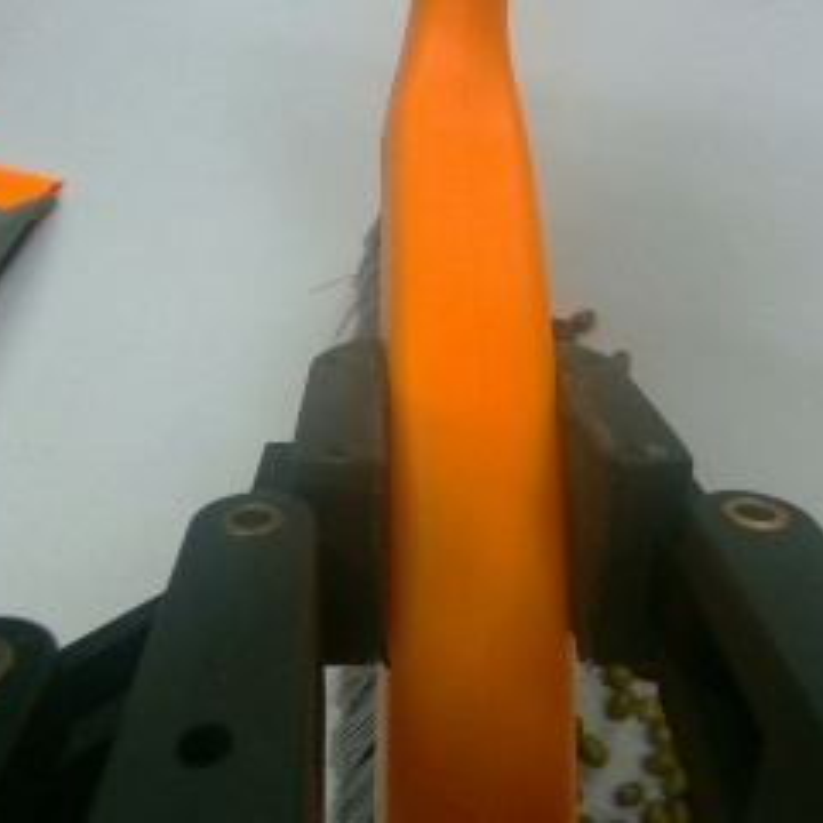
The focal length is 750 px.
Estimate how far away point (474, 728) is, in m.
0.079
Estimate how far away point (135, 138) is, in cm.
21.7
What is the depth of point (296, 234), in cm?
19.0
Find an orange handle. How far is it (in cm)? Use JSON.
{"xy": [478, 762], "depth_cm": 7.8}
